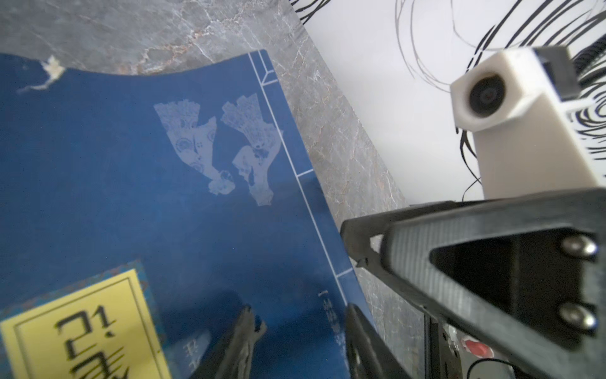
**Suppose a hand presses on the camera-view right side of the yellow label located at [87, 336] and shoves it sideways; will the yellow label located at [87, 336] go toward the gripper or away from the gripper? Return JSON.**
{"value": "away from the gripper"}

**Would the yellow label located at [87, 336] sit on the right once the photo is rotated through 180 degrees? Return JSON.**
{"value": "yes"}

